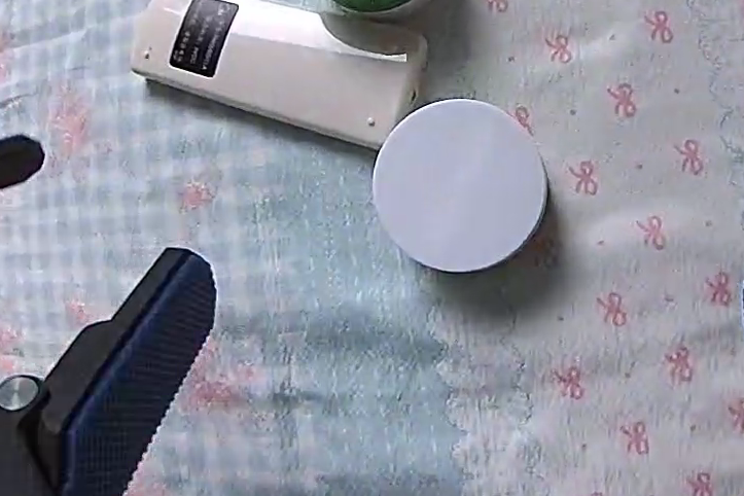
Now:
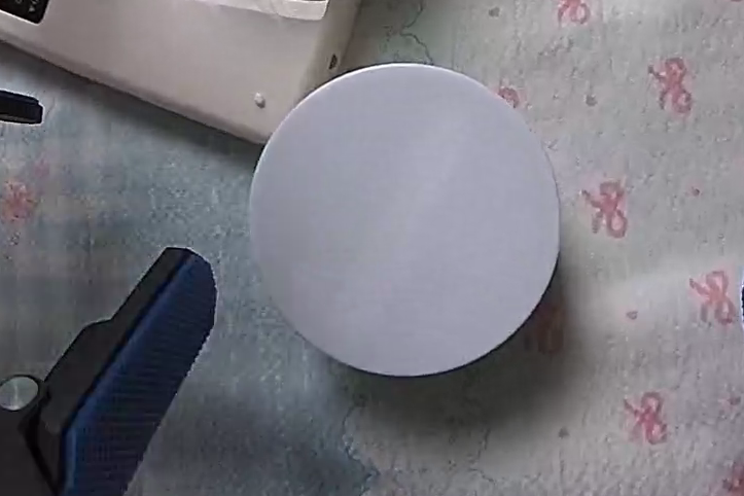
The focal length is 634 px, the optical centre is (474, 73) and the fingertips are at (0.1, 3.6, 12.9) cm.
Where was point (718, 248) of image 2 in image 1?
[656, 201]
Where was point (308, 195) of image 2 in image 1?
[405, 176]
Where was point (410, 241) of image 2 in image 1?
[459, 202]
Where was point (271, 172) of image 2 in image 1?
[382, 167]
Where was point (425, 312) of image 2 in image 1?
[473, 237]
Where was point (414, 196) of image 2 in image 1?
[461, 177]
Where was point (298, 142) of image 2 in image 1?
[397, 149]
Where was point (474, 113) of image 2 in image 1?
[495, 128]
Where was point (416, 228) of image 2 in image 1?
[462, 196]
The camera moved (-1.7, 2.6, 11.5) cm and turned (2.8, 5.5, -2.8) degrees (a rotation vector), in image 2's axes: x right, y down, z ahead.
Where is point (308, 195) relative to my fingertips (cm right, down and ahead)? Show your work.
In image 1: (405, 176)
Lens distortion: too large to triangulate
Depth ~ 15.0 cm
Right of the camera ~ -4.1 cm
Down from the camera ~ 3.0 cm
Offset = (right, down, depth) - fingertips = (-4.1, 3.0, 15.0) - (0.1, 3.6, 12.9) = (-4.2, -0.6, 2.1) cm
Between the fingers? no
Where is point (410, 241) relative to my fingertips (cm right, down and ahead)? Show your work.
In image 1: (459, 202)
Lens distortion: too large to triangulate
Depth ~ 14.6 cm
Right of the camera = (x - centre x) * depth / focal length = (410 - 474) * 14.6 / 634 = -1.5 cm
Down from the camera = (y - centre y) * depth / focal length = (241 - 73) * 14.6 / 634 = 3.9 cm
Offset = (right, down, depth) - fingertips = (-1.5, 3.9, 14.6) - (0.1, 3.6, 12.9) = (-1.6, 0.3, 1.7) cm
Between the fingers? no
